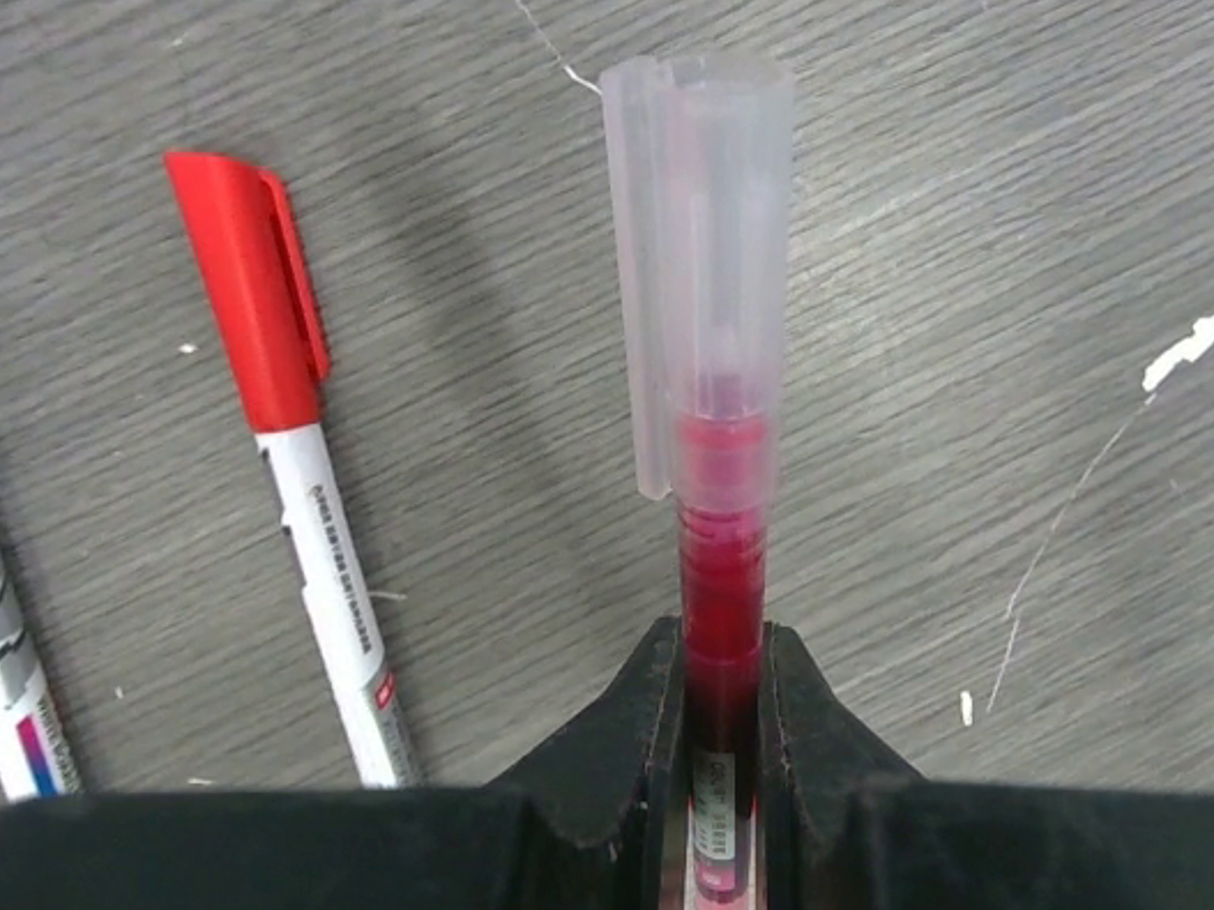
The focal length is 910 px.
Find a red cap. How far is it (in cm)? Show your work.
Position in the image: (233, 201)
Opposite edges: (218, 156), (304, 426)
Size in pixels = √((304 - 218)² + (426 - 156)²) = 283 px
Physical size ≈ 4.0 cm
Depth = focal length × physical size / size in pixels = 910 × 4.0 / 283 = 12.9 cm
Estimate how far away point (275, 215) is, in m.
0.139
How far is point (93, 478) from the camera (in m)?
0.147
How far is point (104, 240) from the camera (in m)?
0.138
